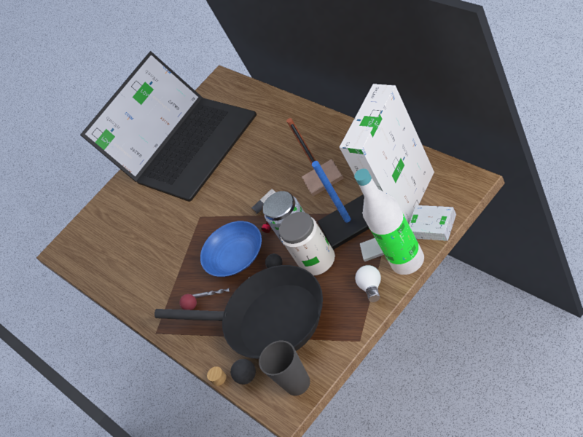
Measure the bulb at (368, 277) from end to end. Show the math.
Actual span ≈ 7.3 cm
Edges: (368, 265), (368, 298)
Span in pixels = 298 - 265 = 33 px
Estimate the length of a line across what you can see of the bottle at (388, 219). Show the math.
Actual span ≈ 7.3 cm
Edges: (370, 229), (402, 212)
Span in pixels = √((402 - 370)² + (229 - 212)²) = 36 px
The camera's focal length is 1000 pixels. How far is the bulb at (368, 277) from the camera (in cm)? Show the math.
Distance from the camera = focal length · actual span / span in pixels = 1000 · 7.3 / 33 = 221.2 cm
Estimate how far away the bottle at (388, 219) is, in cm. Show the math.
Distance from the camera = focal length · actual span / span in pixels = 1000 · 7.3 / 36 = 202.8 cm
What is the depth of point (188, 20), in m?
4.35
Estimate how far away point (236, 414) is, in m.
2.99
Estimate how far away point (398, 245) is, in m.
2.08
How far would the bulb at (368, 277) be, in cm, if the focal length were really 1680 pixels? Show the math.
Distance from the camera = focal length · actual span / span in pixels = 1680 · 7.3 / 33 = 371.6 cm
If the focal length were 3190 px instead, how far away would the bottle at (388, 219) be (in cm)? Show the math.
Distance from the camera = focal length · actual span / span in pixels = 3190 · 7.3 / 36 = 646.9 cm
